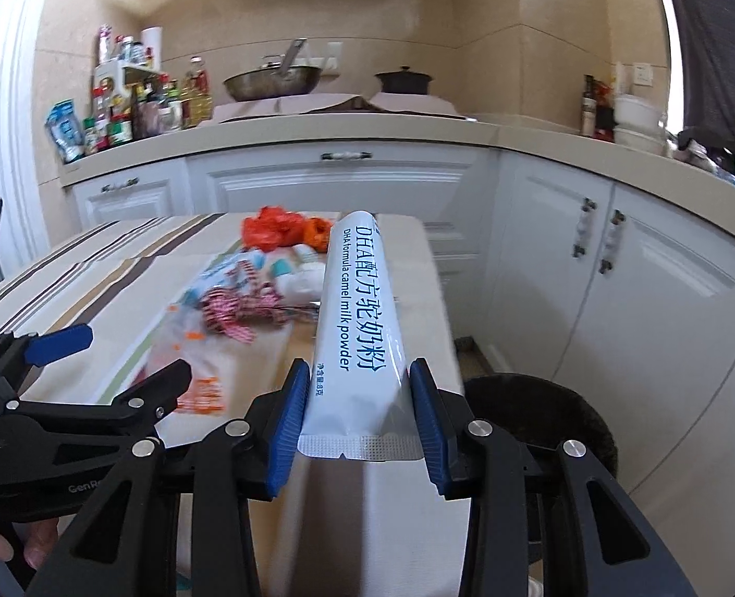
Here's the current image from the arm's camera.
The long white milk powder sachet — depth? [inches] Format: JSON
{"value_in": 5.1}
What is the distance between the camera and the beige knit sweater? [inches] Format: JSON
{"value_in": null}
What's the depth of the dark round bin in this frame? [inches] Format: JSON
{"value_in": 15.6}
